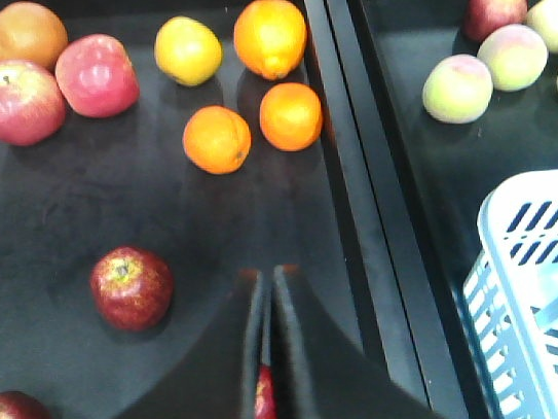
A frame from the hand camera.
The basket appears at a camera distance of 50.1 centimetres.
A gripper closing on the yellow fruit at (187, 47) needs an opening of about 8.2 centimetres.
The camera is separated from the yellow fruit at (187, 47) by 60.9 centimetres.
